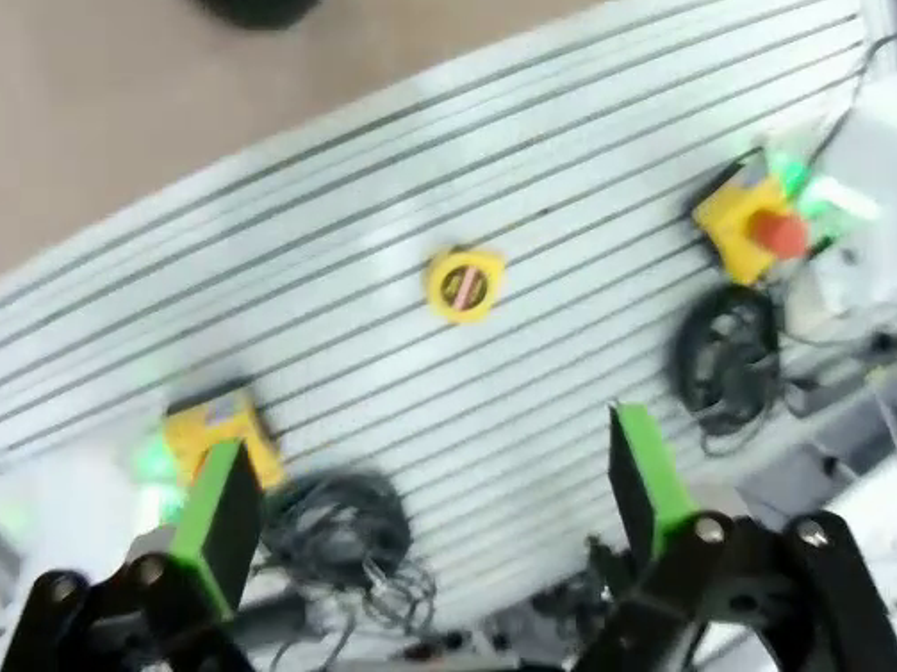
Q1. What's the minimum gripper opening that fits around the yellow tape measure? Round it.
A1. about 6 cm

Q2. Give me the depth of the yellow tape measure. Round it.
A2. about 51 cm

